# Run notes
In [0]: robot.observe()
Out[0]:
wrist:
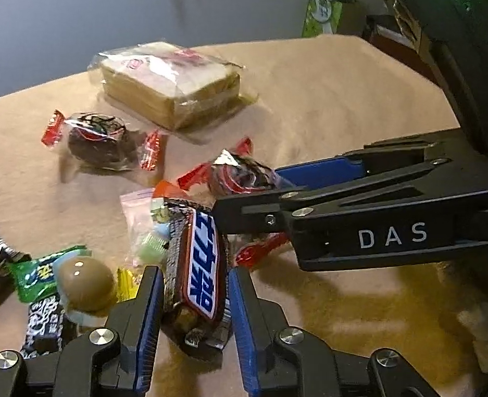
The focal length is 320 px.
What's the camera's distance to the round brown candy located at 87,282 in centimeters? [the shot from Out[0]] Its depth is about 12.8cm.
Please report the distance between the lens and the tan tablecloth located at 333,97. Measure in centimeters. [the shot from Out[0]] That's 31.2cm.
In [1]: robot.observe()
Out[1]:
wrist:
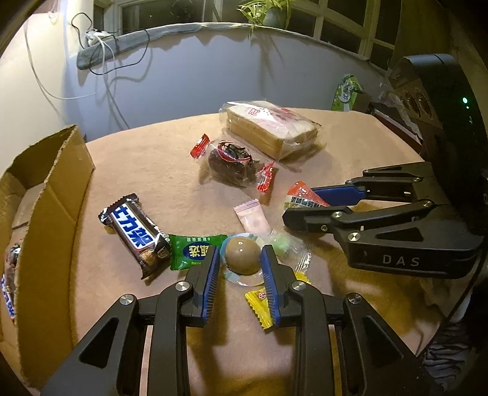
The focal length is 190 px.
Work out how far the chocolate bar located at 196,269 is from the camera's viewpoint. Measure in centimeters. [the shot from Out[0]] Roughly 12.6cm from the viewpoint.
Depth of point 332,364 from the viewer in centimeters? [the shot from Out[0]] Its depth is about 6.8cm.
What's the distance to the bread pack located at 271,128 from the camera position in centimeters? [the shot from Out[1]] The bread pack located at 271,128 sits about 20.2cm away.
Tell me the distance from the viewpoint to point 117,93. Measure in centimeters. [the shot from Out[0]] I'd estimate 24.9cm.
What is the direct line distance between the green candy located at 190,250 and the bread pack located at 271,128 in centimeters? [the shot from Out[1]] Around 15.8cm, point to point.
